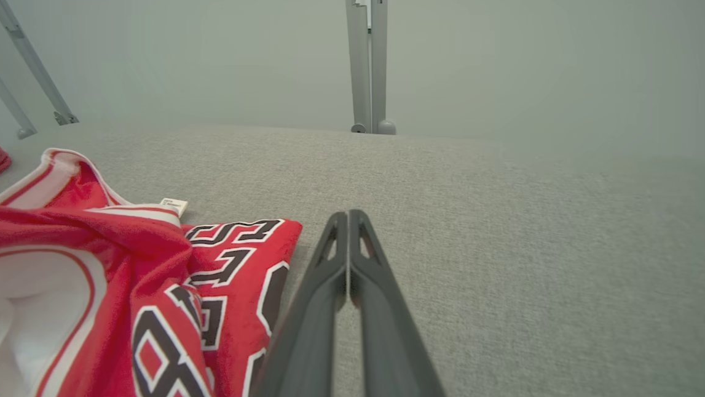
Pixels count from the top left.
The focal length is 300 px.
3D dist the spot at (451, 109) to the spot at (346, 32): 258 mm
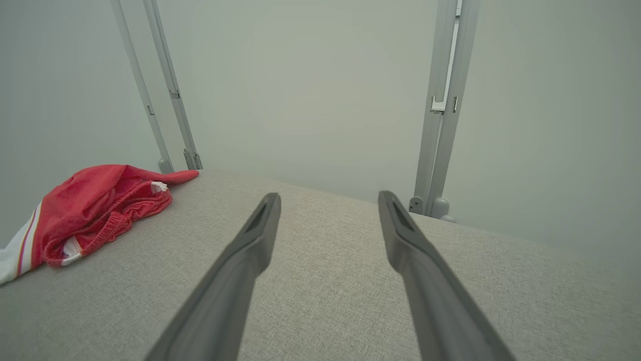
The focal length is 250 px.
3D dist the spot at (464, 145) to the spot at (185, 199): 616 mm
